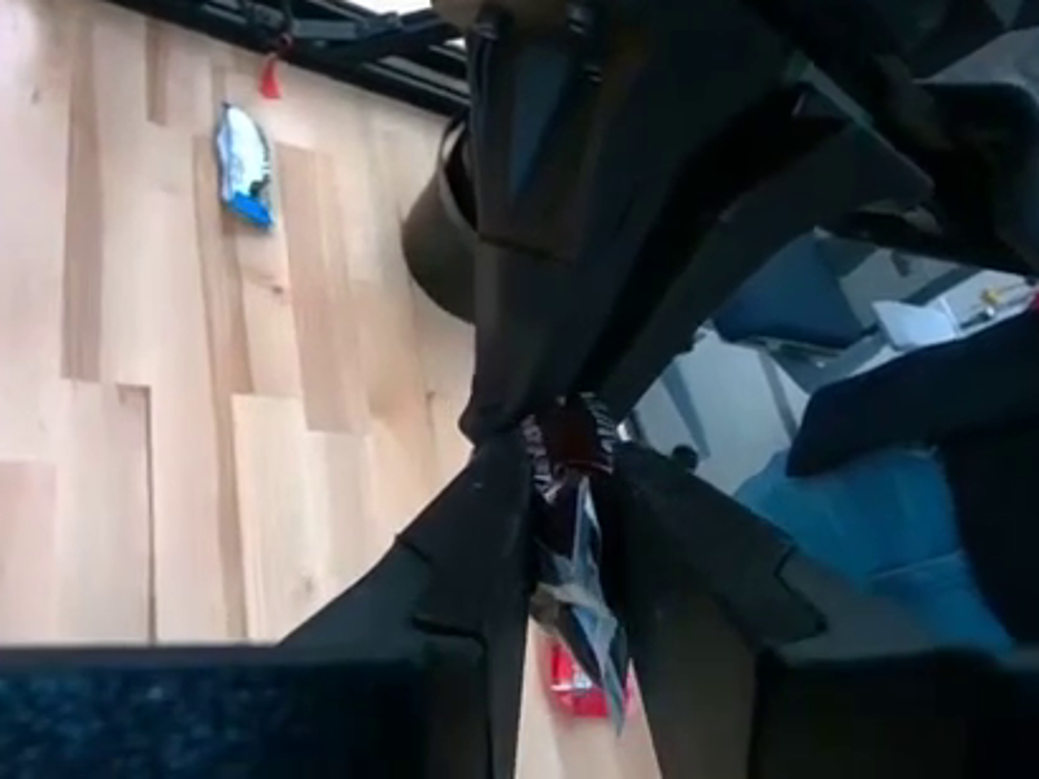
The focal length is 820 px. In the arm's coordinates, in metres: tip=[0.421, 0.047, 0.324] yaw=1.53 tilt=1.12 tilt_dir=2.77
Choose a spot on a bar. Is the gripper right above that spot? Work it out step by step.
Bar: pixel (572, 550)
Spot straight below the gripper: below the picture
Error right in the picture ≈ -0.007 m
Error up in the picture ≈ -0.015 m, after correcting for the viewing angle (in raw pixels, the point is above the landing spot)
Picture right, in the arm's axes = (cos(yaw), sin(yaw)) = (cos(1.53), sin(1.53)) = (0.041, 0.999)
Picture up, in the arm's axes = (-sin(yaw), cos(yaw)) = (-0.999, 0.041)
Move = error right * picture right + error up * picture up = -0.007 * (0.041, 0.999) + (-0.015) * (-0.999, 0.041) = (0.015, -0.008) m
Goal = tip + move = (0.421, 0.047) + (0.015, -0.008) = (0.436, 0.039) m
Distance to move = sqrt(0.015^2 + (-0.008)^2) = 0.017 m
Lined up (within 0.02 m)? 0.017 < 0.02, so yes
